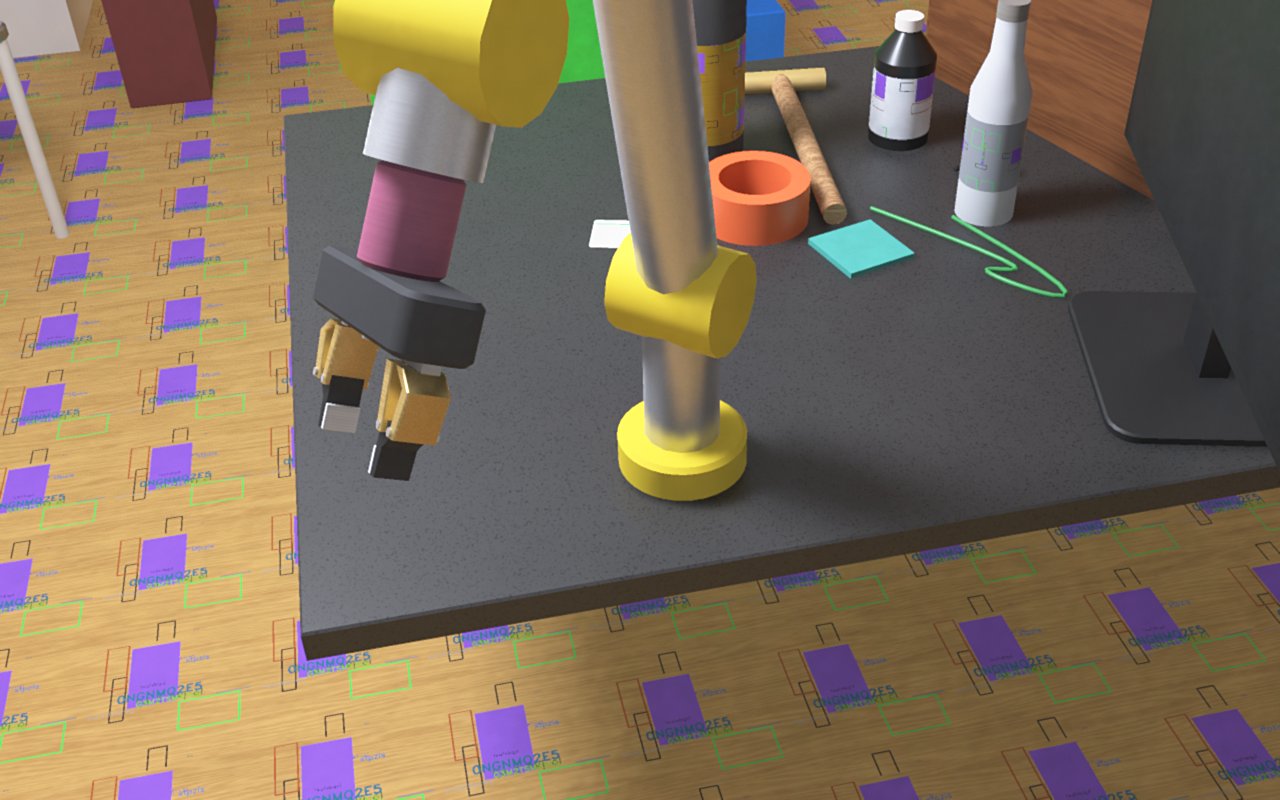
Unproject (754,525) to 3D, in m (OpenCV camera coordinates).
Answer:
(0.090, 0.098, 1.074)

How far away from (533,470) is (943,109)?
0.789 meters

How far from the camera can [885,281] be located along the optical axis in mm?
1345

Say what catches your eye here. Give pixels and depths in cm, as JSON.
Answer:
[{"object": "hammer", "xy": [802, 130], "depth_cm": 154.8}, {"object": "bottle", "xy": [903, 86], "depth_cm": 150.9}]

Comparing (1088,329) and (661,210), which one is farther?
(1088,329)

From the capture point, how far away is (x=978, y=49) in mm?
1623

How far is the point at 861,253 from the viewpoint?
1375mm

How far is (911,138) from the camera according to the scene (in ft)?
5.079

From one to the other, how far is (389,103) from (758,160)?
824 millimetres

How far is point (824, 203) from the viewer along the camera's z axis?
56.16 inches

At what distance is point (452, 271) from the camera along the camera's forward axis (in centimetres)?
137.9

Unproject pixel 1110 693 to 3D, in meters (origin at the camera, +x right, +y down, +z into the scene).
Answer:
(0.636, 0.397, 1.853)

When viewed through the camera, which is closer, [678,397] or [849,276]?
[678,397]

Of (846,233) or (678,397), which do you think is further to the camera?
(846,233)

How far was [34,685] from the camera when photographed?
1.911 meters

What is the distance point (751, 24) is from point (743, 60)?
1.613 meters

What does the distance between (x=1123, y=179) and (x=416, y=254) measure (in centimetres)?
103.4

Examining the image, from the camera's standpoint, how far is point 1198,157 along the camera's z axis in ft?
3.859
